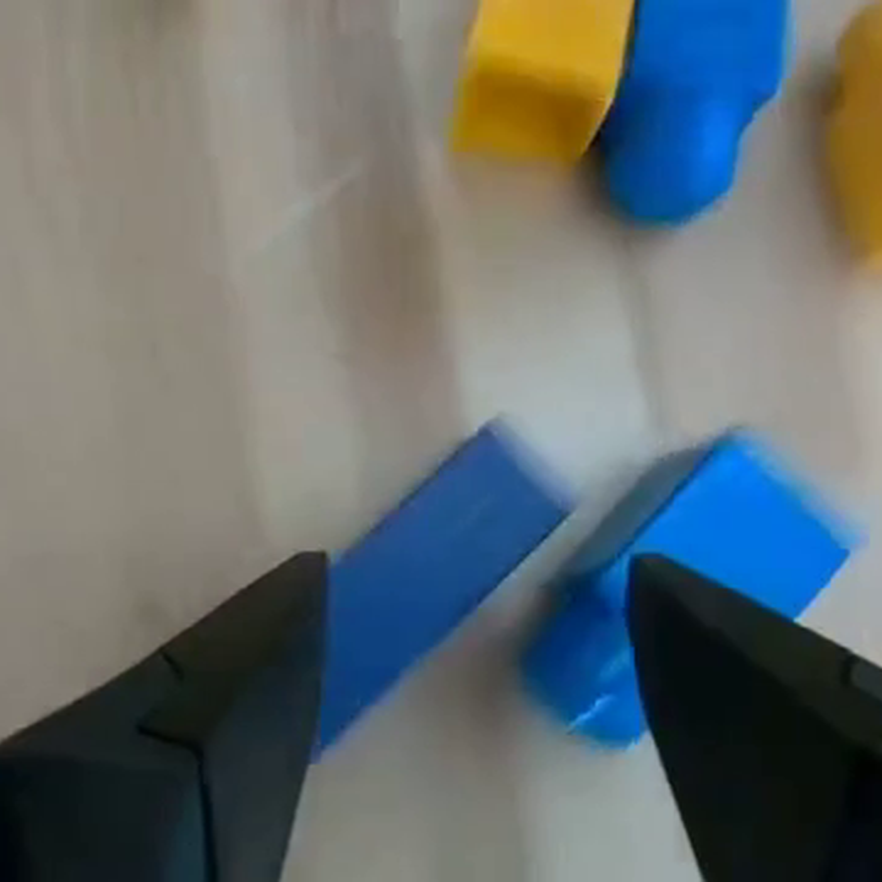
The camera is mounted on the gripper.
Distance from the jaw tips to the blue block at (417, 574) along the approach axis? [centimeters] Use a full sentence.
The fingertips would draw level with the blue block at (417, 574) after a forward move of 3.4 cm.
